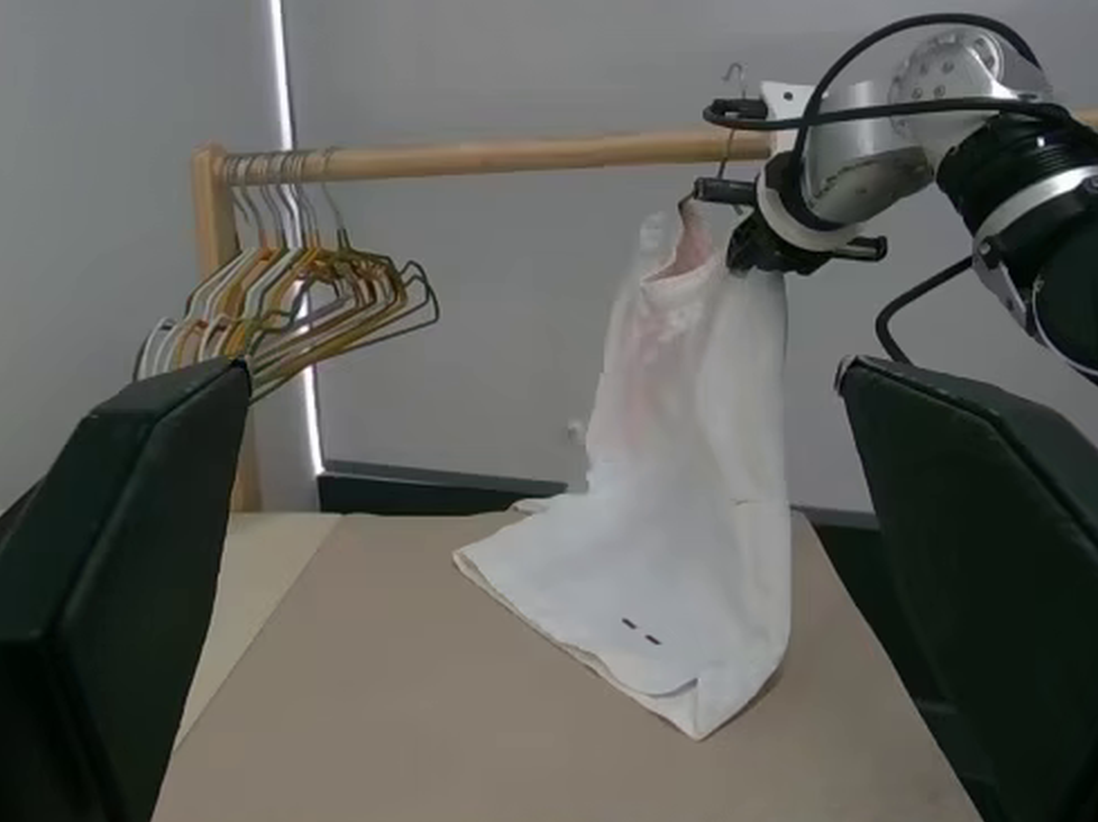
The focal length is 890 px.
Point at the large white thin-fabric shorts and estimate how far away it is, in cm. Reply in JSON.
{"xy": [699, 470], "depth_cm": 58.8}
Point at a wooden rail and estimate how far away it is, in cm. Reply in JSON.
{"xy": [506, 151], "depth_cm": 76.0}
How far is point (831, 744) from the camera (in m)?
0.430
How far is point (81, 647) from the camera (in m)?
0.063
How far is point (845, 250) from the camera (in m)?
0.477
